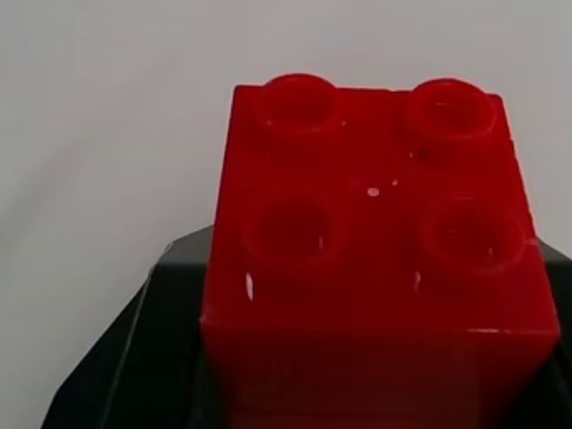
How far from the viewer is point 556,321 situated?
0.201 feet

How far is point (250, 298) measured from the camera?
0.063 metres

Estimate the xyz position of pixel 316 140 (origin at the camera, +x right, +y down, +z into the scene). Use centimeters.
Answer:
(0.3, -0.8, 7.2)

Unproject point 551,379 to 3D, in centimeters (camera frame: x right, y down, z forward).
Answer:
(2.5, 1.6, 6.3)

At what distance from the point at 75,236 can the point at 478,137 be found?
0.232 ft

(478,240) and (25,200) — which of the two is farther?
(25,200)

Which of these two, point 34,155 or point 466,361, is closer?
point 466,361

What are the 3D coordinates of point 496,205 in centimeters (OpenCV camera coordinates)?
(2.2, -0.1, 6.7)

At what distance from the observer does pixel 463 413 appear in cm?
7.1

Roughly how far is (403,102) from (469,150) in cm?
1.0

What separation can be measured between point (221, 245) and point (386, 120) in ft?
0.082

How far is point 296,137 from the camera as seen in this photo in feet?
0.236

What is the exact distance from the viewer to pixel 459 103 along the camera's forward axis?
0.250 feet

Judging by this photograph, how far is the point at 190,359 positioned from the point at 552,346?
3.4 centimetres

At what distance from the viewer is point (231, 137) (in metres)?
0.075

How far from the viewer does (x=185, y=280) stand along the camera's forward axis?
7.3 cm

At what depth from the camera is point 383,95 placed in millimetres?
79

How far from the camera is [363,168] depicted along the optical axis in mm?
72

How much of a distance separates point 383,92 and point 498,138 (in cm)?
1.4

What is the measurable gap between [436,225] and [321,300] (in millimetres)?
14

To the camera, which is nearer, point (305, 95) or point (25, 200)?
point (305, 95)
